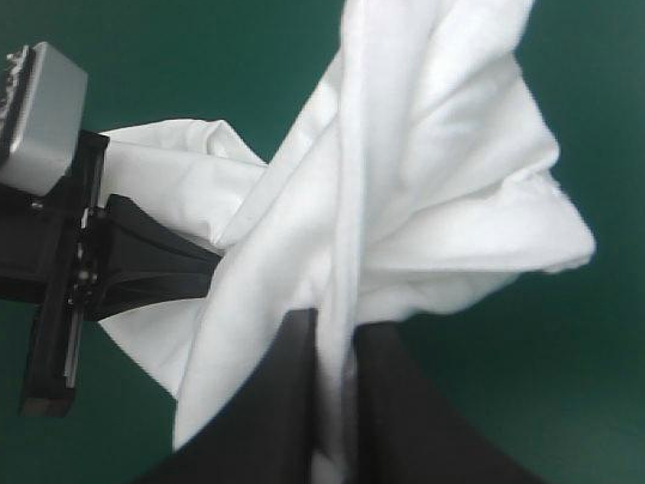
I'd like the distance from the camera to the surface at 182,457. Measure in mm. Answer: 73
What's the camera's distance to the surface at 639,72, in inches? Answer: 9.2
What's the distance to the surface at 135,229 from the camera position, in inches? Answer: 10.8
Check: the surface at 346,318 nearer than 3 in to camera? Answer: nope
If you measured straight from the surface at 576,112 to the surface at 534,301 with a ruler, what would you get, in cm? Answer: 8.2
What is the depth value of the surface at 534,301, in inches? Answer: 10.0
